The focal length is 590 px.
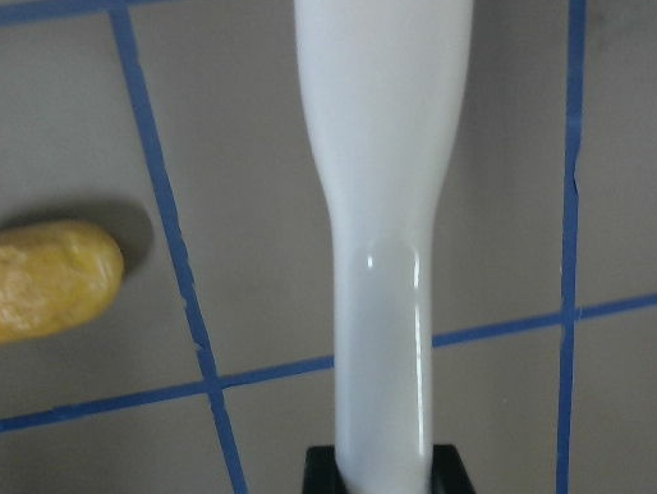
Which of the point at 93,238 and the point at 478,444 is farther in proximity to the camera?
the point at 478,444

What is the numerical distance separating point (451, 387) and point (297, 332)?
12.0cm

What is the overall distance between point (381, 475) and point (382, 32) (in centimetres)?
10.3

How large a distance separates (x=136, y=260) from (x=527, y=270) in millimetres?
249

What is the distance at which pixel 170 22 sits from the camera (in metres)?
0.311

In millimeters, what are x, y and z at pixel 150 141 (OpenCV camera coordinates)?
(-99, -58, 332)

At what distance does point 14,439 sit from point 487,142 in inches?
14.12

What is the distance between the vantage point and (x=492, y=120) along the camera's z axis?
0.349 metres

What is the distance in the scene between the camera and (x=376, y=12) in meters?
0.134

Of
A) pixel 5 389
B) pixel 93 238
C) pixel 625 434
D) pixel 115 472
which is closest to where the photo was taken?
pixel 93 238

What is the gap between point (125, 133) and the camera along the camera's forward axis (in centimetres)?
32.9

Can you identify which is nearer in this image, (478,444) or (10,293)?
(10,293)

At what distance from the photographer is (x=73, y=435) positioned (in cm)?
39.4

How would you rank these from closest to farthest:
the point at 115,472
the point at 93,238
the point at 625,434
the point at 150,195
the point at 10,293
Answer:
the point at 10,293, the point at 93,238, the point at 150,195, the point at 115,472, the point at 625,434

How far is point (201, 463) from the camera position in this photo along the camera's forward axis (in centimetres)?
41.4

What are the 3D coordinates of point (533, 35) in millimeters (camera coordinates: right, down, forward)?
(116, -119, 334)

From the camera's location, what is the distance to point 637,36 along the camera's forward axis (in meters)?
0.341

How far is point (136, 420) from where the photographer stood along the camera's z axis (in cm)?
39.5

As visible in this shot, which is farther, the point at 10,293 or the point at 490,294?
the point at 490,294

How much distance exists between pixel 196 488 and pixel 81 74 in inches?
11.23

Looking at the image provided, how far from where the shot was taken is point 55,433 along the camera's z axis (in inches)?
15.42

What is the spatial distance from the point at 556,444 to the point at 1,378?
39.2 centimetres

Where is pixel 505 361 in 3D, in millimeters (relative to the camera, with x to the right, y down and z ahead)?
(125, 81, 412)
